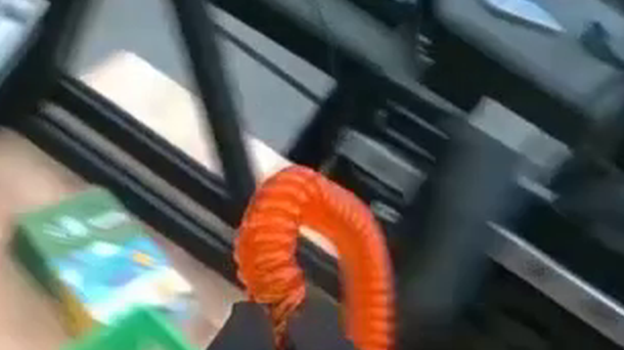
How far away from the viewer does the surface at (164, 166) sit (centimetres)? 50.2
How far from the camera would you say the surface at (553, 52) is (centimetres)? 83.1
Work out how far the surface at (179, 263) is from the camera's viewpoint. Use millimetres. 463
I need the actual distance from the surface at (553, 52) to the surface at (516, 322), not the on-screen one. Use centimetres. 66.7
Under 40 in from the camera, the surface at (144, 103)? yes
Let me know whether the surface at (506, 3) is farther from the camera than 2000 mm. no
